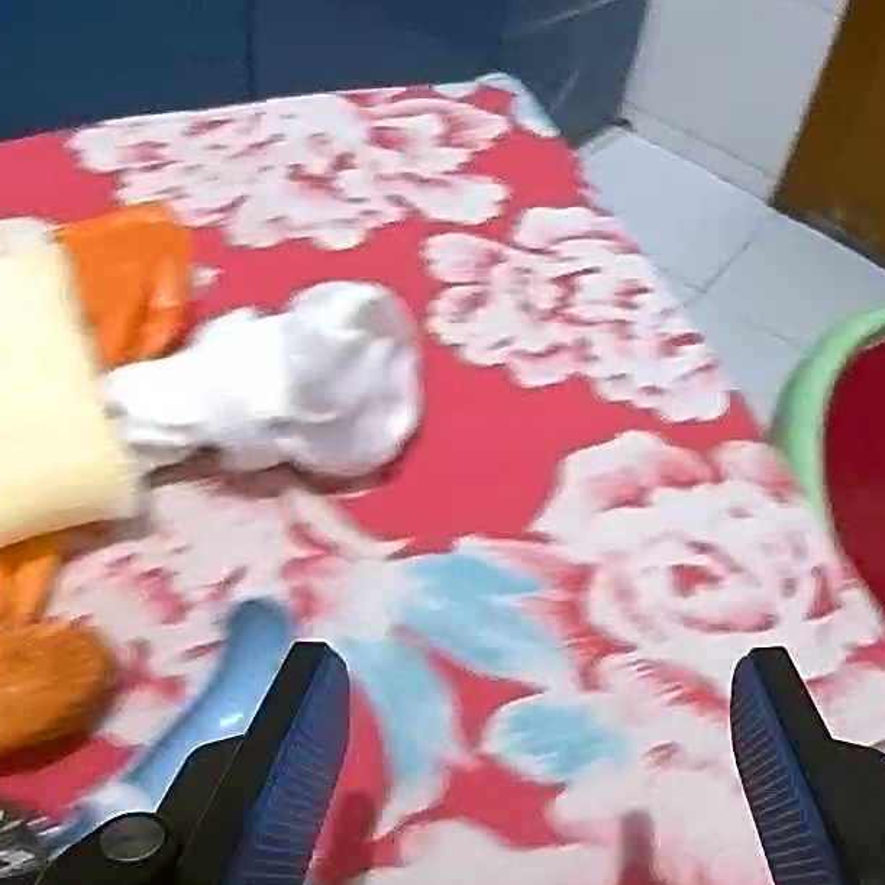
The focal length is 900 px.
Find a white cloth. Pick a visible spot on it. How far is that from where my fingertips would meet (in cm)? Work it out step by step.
Where the fingertips would meet: at (546, 666), depth ≈ 13.1 cm
White cloth: at (315, 387), depth ≈ 20.7 cm
Ahead = object depth - fingertip depth = 20.7 - 13.1 = 7.6 cm
Right of the fingertips ≈ -5.5 cm
Down from the fingertips ≈ -4.6 cm
Distance = √(ahead² + right² + down²) = √(7.6² + (-5.5)² + (-4.6)²) = 10.4 cm
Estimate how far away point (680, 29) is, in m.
1.291
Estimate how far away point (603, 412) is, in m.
0.278
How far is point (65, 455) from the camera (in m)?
0.195
